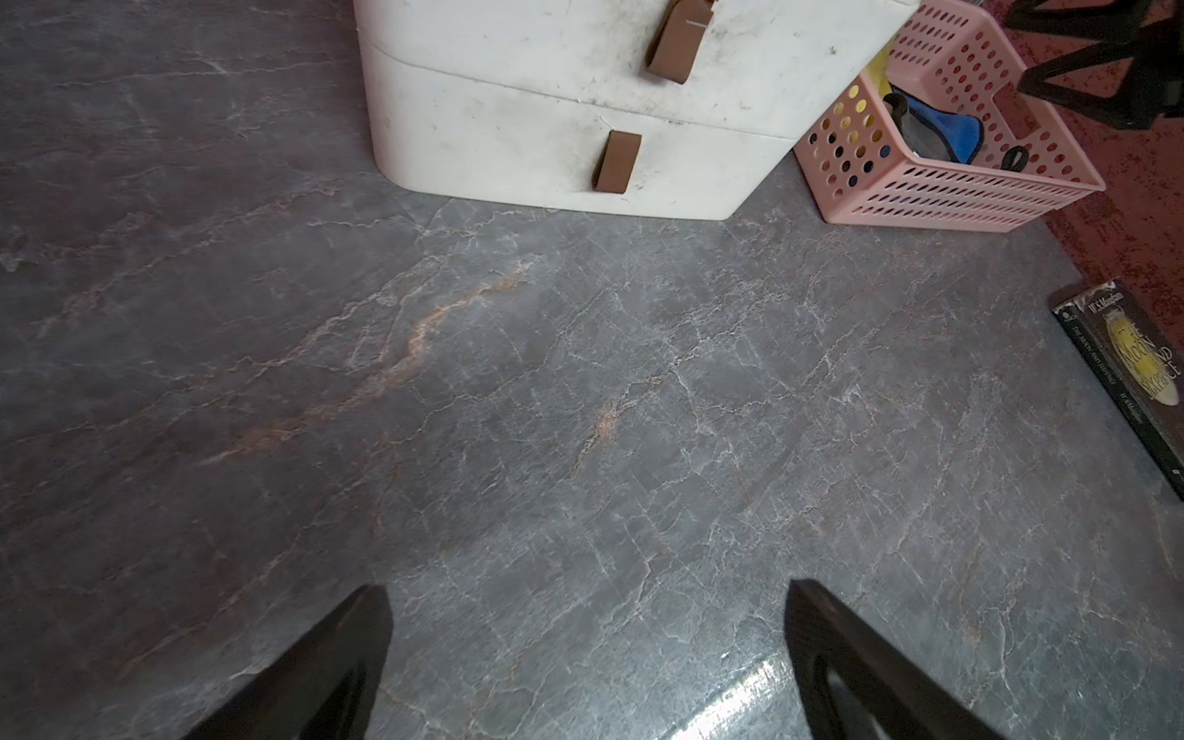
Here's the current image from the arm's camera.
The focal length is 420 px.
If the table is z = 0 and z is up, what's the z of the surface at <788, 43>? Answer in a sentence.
It's 5.0 inches up.
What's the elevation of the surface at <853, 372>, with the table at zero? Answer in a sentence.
Its height is 0.0 inches.
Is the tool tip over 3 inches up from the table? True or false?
True
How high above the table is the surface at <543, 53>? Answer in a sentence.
It's 3.8 inches up.
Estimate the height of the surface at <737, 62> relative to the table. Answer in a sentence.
Its height is 4.4 inches.
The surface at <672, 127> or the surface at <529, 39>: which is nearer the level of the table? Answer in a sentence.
It's the surface at <672, 127>.
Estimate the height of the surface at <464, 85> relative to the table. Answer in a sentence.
Its height is 2.9 inches.
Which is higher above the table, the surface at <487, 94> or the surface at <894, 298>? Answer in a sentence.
It's the surface at <487, 94>.
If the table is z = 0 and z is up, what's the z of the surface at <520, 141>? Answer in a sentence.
It's 1.9 inches up.
